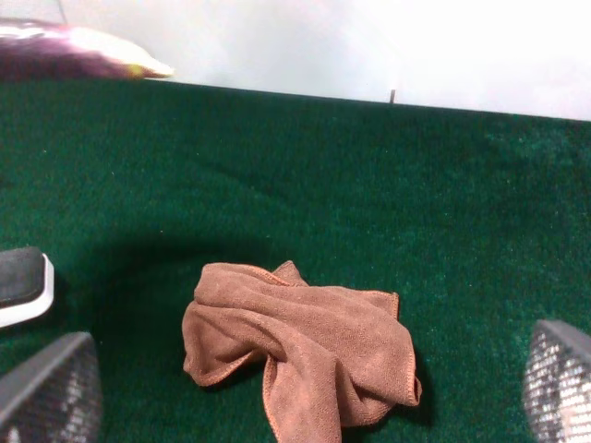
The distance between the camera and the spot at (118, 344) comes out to 46 centimetres.
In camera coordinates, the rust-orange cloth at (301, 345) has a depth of 40 centimetres.
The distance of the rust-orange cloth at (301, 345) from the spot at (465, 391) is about 13 centimetres.
